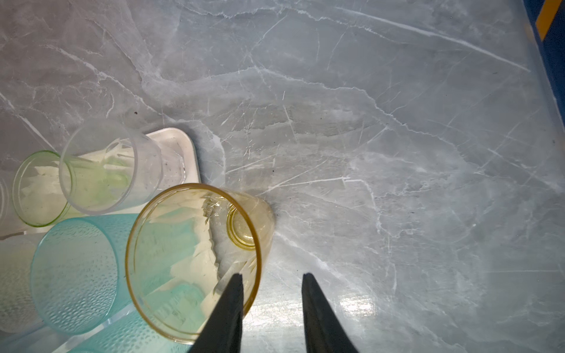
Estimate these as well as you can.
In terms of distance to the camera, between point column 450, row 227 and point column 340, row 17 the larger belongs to point column 340, row 17.
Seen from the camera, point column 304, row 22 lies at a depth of 265 millimetres.
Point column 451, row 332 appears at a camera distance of 210 millimetres.
